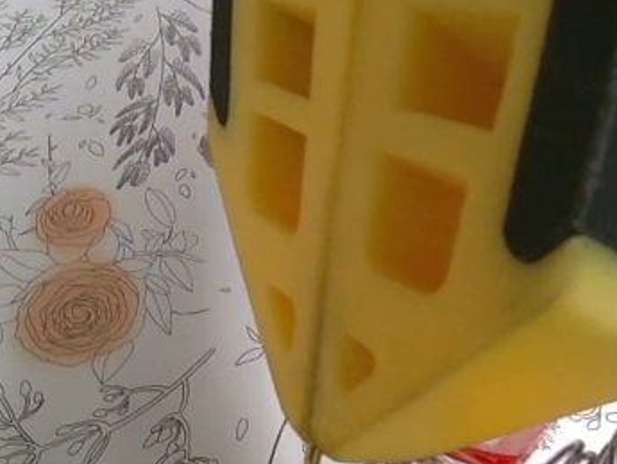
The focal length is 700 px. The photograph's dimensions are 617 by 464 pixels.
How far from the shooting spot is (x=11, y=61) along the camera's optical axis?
0.314 meters

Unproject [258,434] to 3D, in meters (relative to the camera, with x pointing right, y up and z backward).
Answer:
(-0.015, -0.060, -0.205)

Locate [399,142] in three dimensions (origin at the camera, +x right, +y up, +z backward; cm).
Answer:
(0.7, 0.7, -5.4)

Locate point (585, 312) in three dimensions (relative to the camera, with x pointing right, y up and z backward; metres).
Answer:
(0.018, -0.005, -0.045)

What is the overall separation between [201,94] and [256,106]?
23.8 centimetres

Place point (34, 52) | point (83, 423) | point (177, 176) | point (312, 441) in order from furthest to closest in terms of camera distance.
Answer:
point (34, 52), point (177, 176), point (83, 423), point (312, 441)

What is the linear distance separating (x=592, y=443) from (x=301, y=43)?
0.178m

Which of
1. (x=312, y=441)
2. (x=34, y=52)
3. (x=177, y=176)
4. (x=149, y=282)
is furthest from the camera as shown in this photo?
(x=34, y=52)

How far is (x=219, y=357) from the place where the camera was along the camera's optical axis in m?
0.221

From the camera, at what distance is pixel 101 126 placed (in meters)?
0.288

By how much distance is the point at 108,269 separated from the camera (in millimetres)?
243

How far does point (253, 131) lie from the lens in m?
0.071

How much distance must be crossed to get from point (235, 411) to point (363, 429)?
155mm

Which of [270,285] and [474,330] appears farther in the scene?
[270,285]

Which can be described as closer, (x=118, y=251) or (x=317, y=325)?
(x=317, y=325)

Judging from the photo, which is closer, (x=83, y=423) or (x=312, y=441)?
(x=312, y=441)

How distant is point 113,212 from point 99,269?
0.025 m

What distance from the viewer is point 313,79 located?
6.1cm

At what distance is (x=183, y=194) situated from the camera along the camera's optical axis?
0.869 ft

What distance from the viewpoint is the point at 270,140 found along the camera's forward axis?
71 millimetres

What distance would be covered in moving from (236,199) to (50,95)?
251mm

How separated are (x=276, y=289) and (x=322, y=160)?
0.052 ft

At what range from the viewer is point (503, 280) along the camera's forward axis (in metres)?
0.046
